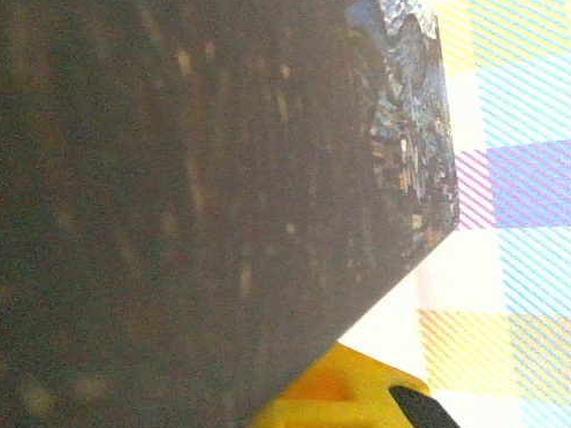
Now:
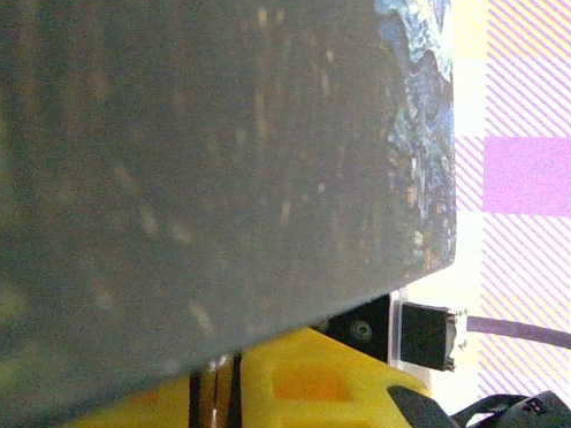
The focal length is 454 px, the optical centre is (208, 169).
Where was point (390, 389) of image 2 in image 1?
on the gripper
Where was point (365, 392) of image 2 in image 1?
on the gripper
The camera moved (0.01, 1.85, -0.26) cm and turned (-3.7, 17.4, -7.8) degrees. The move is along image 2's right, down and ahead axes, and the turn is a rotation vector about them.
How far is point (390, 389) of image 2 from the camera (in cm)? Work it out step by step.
Match in image 1: it moves with the camera, so can't triangulate
Estimated depth ≈ 6.1 cm
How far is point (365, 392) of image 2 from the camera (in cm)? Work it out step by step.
Match in image 1: it moves with the camera, so can't triangulate
Estimated depth ≈ 6.1 cm
